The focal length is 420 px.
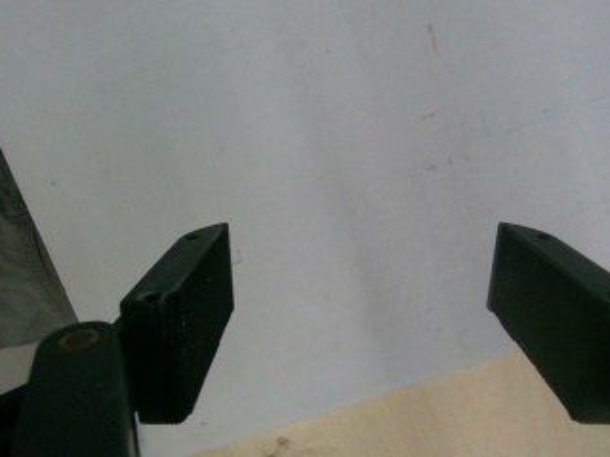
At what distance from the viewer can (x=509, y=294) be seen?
0.096 m

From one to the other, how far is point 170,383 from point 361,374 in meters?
0.179

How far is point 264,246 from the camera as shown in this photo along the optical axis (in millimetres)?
227

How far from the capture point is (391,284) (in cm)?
22.7

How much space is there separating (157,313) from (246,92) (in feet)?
0.556

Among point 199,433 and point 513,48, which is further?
point 199,433

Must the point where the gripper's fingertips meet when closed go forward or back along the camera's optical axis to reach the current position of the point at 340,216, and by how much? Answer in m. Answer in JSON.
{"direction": "forward", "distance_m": 0.111}

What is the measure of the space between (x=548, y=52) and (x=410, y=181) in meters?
0.096

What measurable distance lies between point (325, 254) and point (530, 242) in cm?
14.4

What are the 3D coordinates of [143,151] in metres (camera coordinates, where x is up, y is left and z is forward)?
(0.041, 0.085, 0.223)

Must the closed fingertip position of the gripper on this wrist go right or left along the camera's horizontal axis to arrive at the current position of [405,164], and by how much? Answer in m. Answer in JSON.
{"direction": "right", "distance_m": 0.039}

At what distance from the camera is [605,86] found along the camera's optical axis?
0.206 meters

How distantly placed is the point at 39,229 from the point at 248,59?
0.479 ft

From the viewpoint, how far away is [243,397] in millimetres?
240

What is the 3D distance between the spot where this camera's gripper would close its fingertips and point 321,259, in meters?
0.115

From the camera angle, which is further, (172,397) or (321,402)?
(321,402)

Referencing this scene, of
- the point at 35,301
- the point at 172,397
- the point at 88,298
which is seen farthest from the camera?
the point at 35,301

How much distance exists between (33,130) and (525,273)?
244 mm

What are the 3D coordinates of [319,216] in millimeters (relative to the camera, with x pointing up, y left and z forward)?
(7, -8, 223)

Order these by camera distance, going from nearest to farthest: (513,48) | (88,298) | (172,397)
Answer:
1. (172,397)
2. (513,48)
3. (88,298)

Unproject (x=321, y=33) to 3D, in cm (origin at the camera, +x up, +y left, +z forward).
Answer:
(10.0, -0.9, 21.1)

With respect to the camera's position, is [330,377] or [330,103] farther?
[330,377]

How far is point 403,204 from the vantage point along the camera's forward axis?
0.723ft

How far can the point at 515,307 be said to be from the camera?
9.2 centimetres

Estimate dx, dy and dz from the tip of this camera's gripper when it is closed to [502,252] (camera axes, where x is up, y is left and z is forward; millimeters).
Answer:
(0, -36, -10)

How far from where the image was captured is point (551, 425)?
0.783 ft

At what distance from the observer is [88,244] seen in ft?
0.758
